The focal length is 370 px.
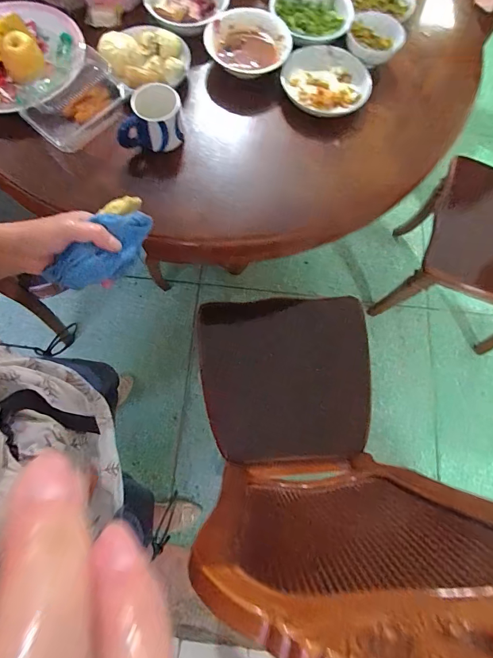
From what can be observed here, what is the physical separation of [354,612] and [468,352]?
1391 mm

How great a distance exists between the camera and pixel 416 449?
1.409 meters

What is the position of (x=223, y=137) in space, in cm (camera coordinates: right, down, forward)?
(-5.0, -41.4, 78.4)

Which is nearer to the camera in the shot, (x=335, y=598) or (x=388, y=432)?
(x=335, y=598)

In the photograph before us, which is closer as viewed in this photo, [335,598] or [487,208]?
[335,598]

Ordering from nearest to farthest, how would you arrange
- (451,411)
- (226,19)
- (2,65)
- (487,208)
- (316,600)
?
(316,600) → (2,65) → (226,19) → (487,208) → (451,411)

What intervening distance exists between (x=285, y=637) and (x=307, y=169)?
752 millimetres

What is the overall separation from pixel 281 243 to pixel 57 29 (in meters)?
0.668

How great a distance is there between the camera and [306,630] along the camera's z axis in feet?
1.164

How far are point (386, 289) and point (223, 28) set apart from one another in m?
1.092

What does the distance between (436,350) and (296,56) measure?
120.6 centimetres

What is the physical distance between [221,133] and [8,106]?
41.7 cm

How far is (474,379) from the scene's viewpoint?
1502 millimetres

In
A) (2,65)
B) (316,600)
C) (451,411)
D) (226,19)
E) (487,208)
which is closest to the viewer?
(316,600)

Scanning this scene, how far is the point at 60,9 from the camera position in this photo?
728mm

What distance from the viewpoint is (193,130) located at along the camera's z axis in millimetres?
771

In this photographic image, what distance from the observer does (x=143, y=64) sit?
2.344 ft

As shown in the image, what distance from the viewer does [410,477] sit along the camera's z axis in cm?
72.5

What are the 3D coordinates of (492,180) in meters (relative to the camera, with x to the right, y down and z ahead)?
(0.778, -0.476, 1.214)

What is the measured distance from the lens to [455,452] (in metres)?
1.411

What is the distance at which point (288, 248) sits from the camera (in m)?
0.718

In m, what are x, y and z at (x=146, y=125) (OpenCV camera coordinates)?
(-0.181, -0.365, 0.644)

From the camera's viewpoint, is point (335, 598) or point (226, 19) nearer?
point (335, 598)
